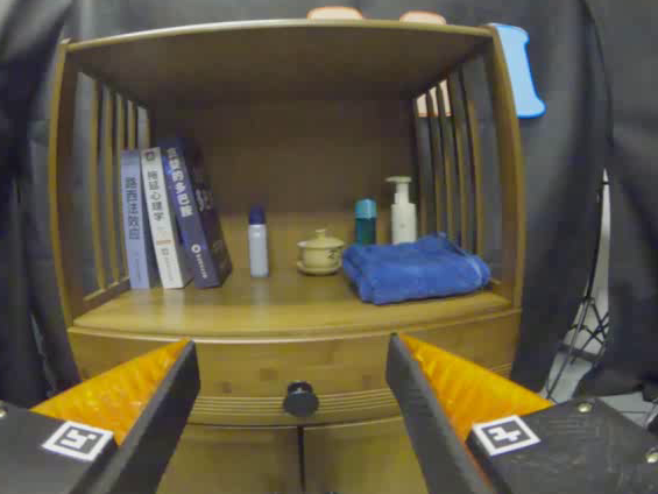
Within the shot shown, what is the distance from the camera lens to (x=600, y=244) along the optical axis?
102.8cm

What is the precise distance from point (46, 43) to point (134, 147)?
0.535 meters

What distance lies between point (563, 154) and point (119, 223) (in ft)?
3.493

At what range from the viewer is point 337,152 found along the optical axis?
73.7 cm

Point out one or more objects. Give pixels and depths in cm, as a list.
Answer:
- small white bottle [257, 240]: 64.5 cm
- drawer [299, 372]: 39.6 cm
- folded blue towel [414, 268]: 48.4 cm
- white pump bottle [402, 209]: 67.4 cm
- saucer [320, 251]: 64.1 cm
- wooden cabinet [288, 417]: 40.3 cm

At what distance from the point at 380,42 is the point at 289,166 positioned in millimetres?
354

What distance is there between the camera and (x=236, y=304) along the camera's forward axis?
0.495 metres

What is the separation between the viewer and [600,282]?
105.5 centimetres

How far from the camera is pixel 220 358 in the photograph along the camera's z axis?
383 mm

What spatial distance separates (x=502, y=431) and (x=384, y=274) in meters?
0.405

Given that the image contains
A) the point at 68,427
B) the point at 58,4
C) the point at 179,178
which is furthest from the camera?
the point at 58,4

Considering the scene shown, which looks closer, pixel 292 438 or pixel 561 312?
pixel 292 438

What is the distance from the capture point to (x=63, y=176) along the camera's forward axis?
359 mm

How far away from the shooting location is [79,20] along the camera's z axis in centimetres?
68.4

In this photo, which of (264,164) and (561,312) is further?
(561,312)

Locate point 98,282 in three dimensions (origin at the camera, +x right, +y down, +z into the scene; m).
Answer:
(-0.320, 0.067, 0.466)

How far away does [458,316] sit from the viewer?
1.397ft

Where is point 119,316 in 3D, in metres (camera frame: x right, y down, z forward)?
(-0.256, 0.107, 0.417)
